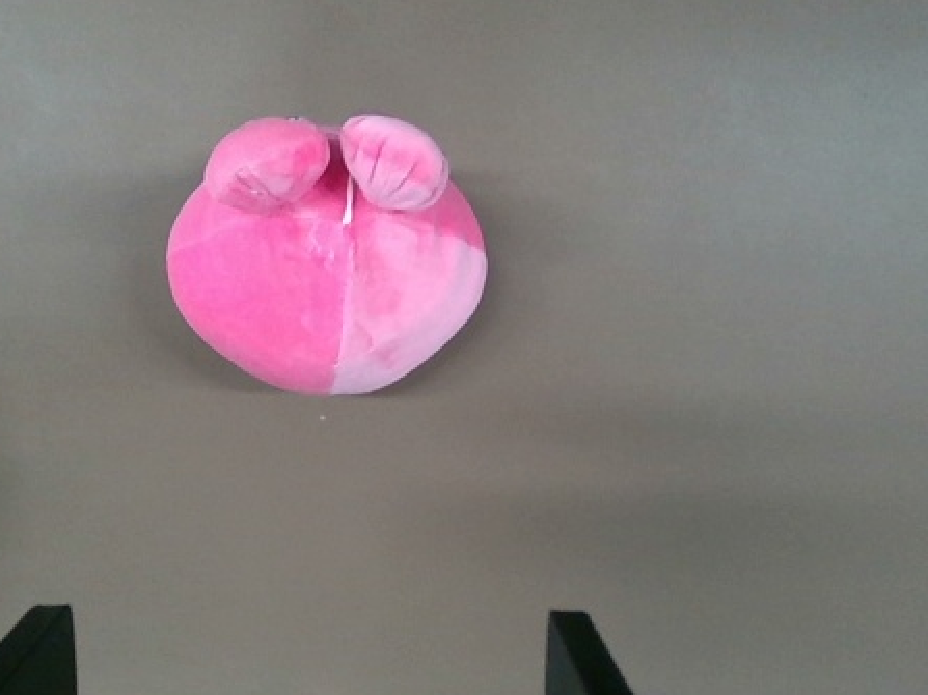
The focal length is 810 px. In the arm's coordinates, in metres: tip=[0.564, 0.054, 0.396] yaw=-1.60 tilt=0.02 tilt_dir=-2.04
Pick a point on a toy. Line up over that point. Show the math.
Toy: at (329, 258)
Spot straight below the gripper: (339, 382)
Offset right in the image ≈ -0.003 m
Offset up in the image ≈ 0.070 m
Image right, in the arm's axes = (cos(yaw), sin(yaw)) = (cos(-1.60), sin(-1.60)) = (-0.029, -1.000)
Image up, in the arm's axes = (-sin(yaw), cos(yaw)) = (1.000, -0.029)
Move = offset right · image right + offset up · image up = -0.003 · (-0.029, -1.000) + 0.070 · (1.000, -0.029) = (0.070, 0.001) m
New position = tip + move = (0.564, 0.054) + (0.070, 0.001) = (0.634, 0.055) m
Distance to move = √(0.070² + 0.001²) = 0.070 m
Lined up before moving (within 0.02 m)? 0.070 ≥ 0.02, so no
